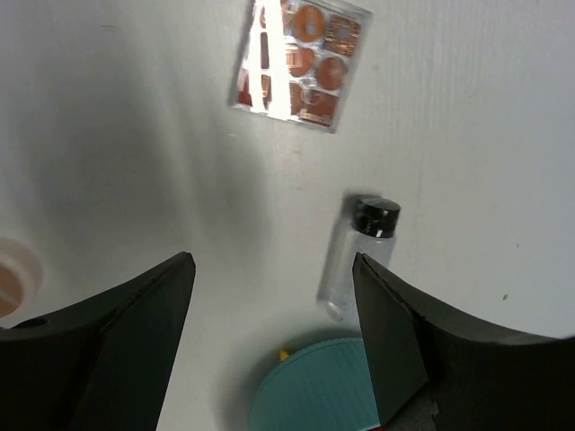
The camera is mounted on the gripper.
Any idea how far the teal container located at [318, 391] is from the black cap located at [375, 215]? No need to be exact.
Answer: about 12 centimeters
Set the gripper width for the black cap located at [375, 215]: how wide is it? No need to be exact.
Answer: about 3 centimeters
